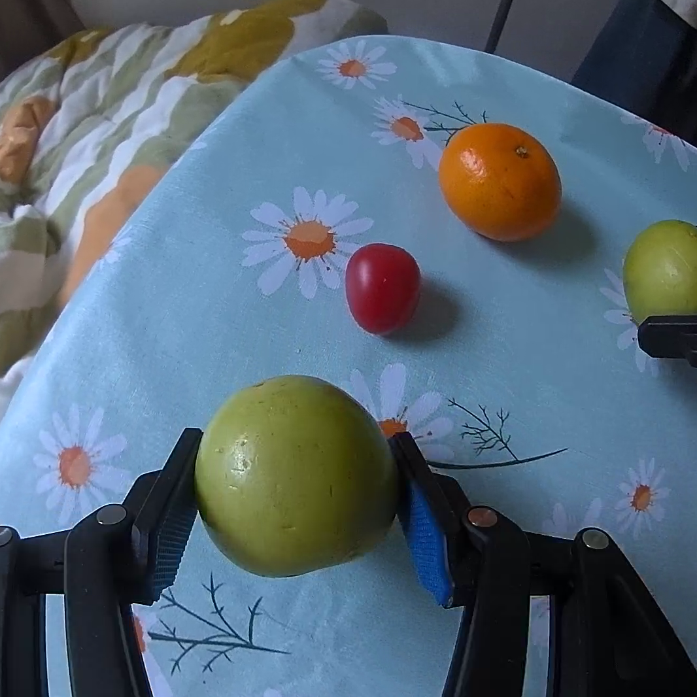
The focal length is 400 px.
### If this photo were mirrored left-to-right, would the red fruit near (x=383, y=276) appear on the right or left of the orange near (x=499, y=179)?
right

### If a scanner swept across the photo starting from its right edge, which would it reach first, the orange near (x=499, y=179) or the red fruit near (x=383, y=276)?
the orange

